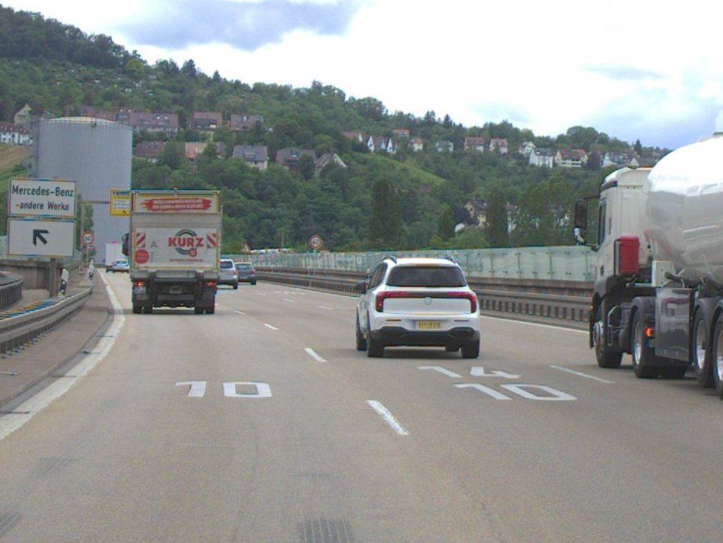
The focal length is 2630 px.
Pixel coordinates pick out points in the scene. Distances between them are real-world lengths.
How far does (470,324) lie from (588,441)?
18.5m

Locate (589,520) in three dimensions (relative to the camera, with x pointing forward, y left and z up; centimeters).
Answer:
(1654, -143, -155)

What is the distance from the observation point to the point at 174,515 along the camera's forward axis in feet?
54.0

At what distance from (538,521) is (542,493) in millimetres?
2170

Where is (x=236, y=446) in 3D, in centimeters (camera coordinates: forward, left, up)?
(2280, 109, -150)

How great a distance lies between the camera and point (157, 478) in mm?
19237

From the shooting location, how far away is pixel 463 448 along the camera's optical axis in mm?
22831

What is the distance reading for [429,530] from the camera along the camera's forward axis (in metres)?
15.7

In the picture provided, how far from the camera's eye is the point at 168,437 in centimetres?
2383

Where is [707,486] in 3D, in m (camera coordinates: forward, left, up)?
(19.09, -2.51, -1.55)

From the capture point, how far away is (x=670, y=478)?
65.3 ft

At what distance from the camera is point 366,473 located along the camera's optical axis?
20104mm

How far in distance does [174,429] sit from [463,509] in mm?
8271

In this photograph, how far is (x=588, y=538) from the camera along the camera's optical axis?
1532 centimetres

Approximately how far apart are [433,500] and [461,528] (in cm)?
194

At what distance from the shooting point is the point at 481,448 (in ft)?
75.0
